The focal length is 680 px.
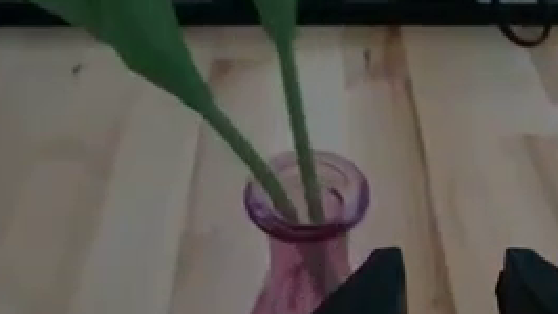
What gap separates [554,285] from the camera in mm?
85

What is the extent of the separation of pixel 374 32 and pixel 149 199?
0.702 ft

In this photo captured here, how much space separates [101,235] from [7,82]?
157 millimetres

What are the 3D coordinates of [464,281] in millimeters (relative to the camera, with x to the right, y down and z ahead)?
(93, 63, 331)

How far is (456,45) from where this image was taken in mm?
484

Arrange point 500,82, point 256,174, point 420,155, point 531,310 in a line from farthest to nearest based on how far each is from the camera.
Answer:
point 500,82, point 420,155, point 256,174, point 531,310

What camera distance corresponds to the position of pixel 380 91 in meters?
0.45

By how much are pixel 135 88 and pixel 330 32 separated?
144 millimetres

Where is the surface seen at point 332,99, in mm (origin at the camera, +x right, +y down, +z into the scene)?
(36, -37, 443)

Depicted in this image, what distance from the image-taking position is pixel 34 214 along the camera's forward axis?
15.03 inches

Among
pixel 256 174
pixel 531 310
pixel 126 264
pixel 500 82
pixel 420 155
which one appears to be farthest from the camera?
pixel 500 82

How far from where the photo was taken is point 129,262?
13.93 inches

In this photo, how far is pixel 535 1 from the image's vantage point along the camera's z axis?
19.29 inches

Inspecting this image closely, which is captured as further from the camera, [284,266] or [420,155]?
[420,155]

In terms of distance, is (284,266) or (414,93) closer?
(284,266)

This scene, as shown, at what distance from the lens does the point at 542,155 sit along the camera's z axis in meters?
0.39

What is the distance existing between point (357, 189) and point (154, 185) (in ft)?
0.74

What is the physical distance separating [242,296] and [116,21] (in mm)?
207

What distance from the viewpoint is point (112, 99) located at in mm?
452

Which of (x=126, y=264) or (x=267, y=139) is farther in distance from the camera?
(x=267, y=139)

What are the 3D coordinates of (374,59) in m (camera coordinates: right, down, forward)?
(0.068, -0.068, 0.473)

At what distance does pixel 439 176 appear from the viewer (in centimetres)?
38.5
